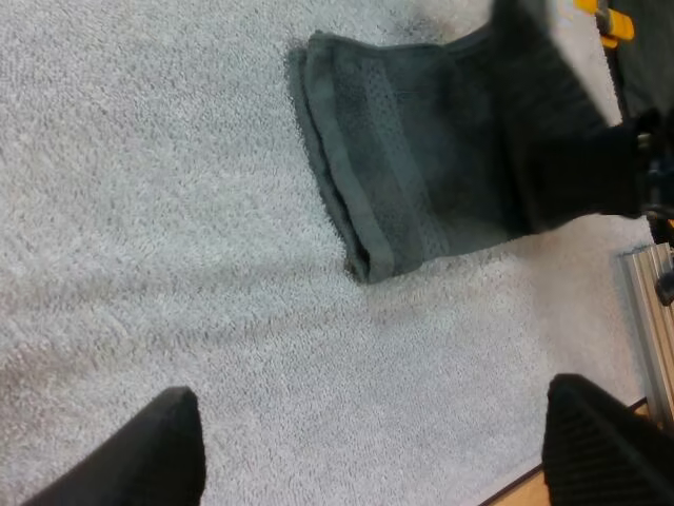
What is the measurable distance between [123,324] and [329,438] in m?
0.119

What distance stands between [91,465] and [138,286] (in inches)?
8.37

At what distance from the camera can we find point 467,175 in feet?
1.380

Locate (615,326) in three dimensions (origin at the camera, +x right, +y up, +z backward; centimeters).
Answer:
(21.8, -5.0, -53.3)

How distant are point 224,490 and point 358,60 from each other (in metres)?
0.254

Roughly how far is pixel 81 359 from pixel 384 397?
16.4 cm

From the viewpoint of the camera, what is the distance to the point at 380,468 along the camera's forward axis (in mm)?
344

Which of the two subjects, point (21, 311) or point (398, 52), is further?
point (398, 52)

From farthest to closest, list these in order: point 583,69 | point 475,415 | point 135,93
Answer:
point 583,69
point 475,415
point 135,93

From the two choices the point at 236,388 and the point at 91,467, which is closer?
the point at 91,467

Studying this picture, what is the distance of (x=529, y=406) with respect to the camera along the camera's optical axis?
0.439 metres

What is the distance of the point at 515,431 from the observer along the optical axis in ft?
1.392

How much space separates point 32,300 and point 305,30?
0.214 m

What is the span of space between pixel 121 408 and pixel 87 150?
0.358 ft

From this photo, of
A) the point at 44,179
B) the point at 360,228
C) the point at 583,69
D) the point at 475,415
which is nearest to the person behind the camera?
the point at 44,179

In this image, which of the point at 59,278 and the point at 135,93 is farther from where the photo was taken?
the point at 135,93

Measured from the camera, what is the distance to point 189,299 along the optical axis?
291 mm

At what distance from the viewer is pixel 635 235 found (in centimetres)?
58.6

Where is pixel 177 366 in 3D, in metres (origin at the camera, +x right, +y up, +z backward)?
(-0.076, -0.044, -0.281)

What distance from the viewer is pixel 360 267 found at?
360mm

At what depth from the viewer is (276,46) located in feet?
1.156

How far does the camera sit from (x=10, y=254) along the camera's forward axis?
0.810 feet

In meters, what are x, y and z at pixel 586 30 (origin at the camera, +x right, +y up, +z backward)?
(0.219, 0.219, -0.601)
